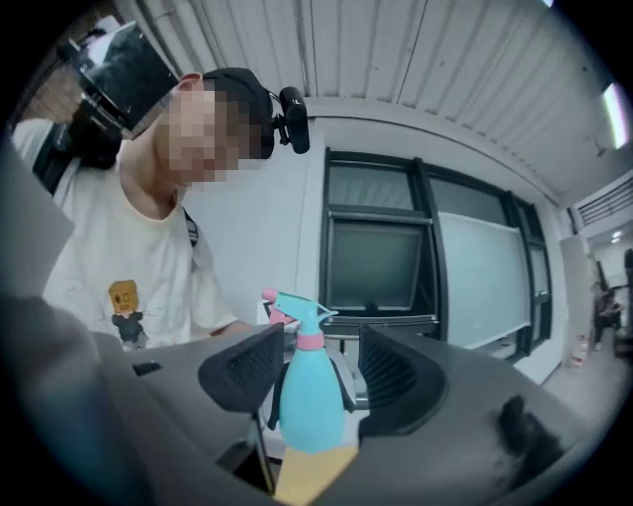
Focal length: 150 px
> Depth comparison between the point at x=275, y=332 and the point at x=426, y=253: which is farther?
point at x=426, y=253
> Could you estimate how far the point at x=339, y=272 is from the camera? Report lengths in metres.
1.24
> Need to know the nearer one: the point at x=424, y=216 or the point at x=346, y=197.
point at x=424, y=216
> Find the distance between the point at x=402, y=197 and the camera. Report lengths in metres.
1.35
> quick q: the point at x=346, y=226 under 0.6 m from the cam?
Nope
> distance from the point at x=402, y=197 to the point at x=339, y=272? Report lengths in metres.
0.99
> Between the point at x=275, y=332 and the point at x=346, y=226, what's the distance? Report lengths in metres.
1.19
